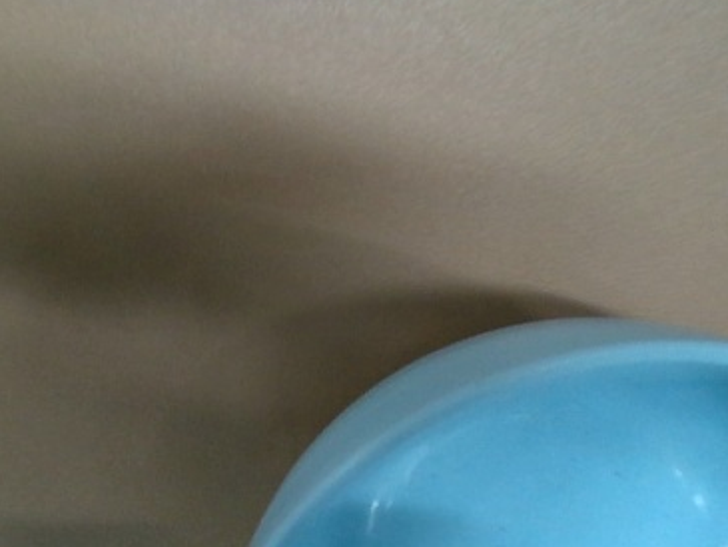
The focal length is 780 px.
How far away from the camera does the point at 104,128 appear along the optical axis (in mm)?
154

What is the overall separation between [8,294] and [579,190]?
12.3 cm

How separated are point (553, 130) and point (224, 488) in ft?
0.352

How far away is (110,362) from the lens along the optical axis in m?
0.167

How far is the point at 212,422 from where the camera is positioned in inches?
6.77

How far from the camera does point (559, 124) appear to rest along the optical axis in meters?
0.163

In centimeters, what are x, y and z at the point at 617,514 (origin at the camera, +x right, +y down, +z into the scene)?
(5.8, 5.6, 18.1)

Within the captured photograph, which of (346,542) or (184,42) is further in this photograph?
(346,542)

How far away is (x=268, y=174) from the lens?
0.160m

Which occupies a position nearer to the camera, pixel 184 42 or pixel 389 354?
pixel 184 42

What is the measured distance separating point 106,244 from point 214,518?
7.0 centimetres

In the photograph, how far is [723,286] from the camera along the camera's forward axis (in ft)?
0.581

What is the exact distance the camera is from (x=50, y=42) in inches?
5.85

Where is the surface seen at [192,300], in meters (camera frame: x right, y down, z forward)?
(-0.037, 0.006, 0.164)

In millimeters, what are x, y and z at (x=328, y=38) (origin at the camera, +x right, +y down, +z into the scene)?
(-7, -45, 154)

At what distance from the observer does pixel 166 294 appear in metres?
0.164

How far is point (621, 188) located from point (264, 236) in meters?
0.075

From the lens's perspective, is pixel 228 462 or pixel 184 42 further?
pixel 228 462

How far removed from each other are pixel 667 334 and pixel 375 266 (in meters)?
0.058

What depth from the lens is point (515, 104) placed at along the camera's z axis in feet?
0.528

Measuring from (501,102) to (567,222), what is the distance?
1.14 inches
